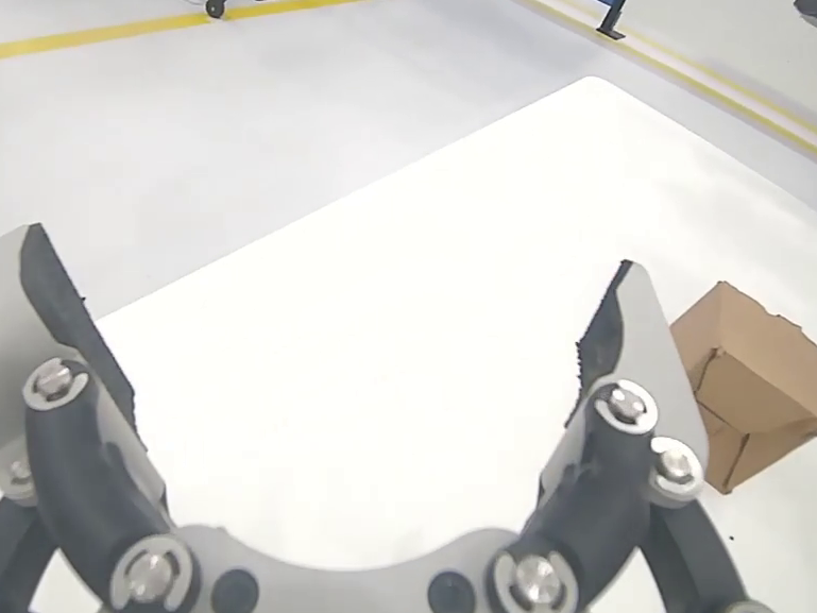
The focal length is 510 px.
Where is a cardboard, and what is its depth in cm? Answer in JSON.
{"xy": [758, 375], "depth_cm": 27.9}
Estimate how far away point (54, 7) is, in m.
1.83
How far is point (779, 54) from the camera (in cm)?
245.4
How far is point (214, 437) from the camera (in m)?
0.25
